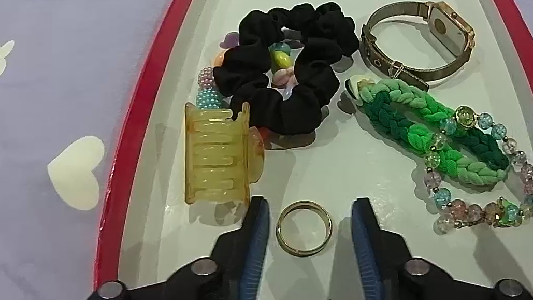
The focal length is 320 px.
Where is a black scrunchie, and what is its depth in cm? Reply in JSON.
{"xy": [328, 34], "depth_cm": 15.7}
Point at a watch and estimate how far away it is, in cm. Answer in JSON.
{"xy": [446, 25], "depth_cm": 17.1}
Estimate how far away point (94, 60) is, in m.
0.158
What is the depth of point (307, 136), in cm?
15.2
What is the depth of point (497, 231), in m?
0.128
